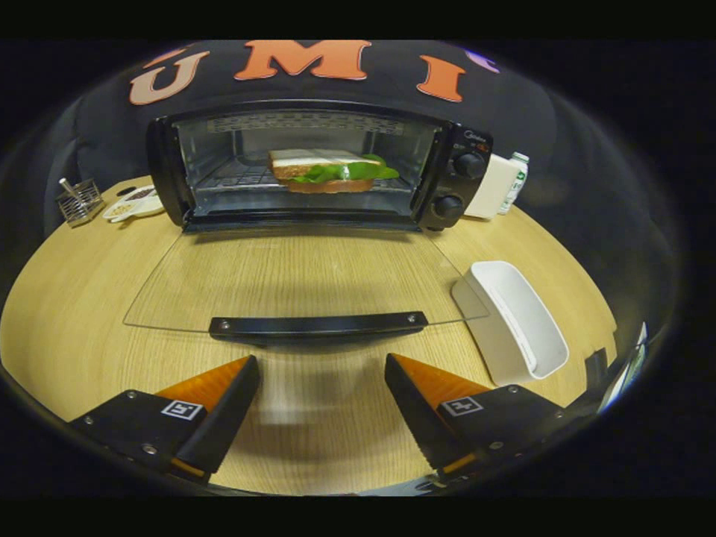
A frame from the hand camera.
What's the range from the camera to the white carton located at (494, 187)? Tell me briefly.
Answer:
The estimated depth of the white carton located at (494, 187) from the camera is 14.2 in.
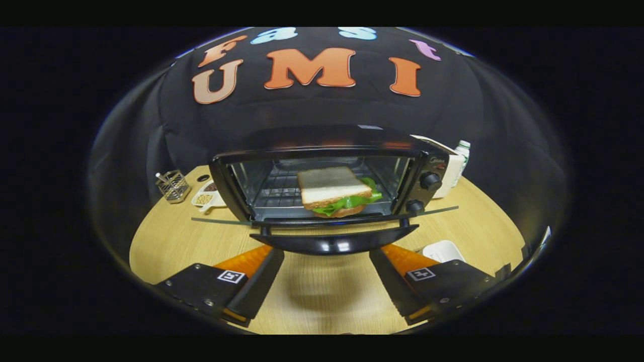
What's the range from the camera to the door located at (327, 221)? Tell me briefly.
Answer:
The estimated depth of the door located at (327, 221) from the camera is 11.4 in.
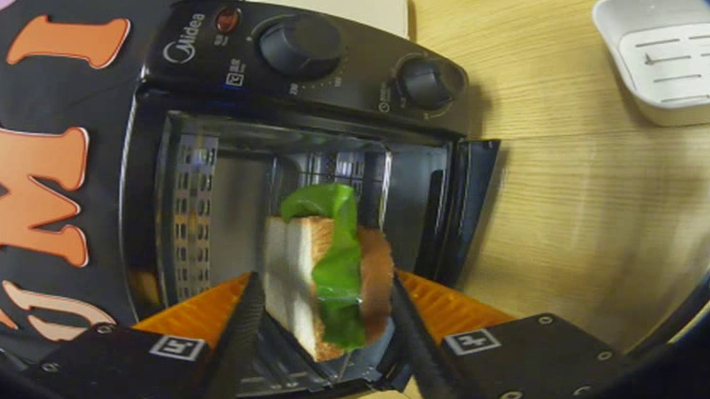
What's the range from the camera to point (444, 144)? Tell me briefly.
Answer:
The estimated depth of point (444, 144) from the camera is 7.7 in.
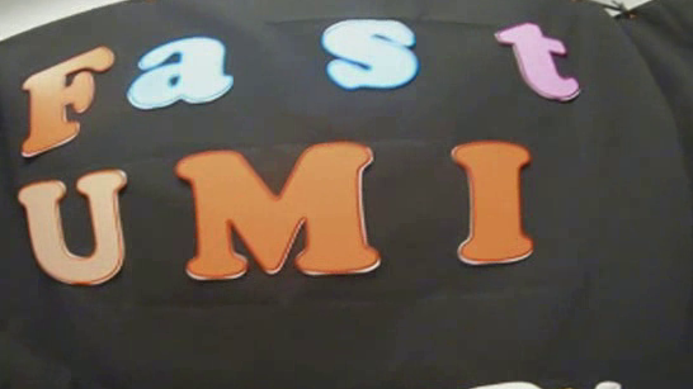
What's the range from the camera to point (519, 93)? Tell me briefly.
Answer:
The estimated depth of point (519, 93) from the camera is 34.8 in.
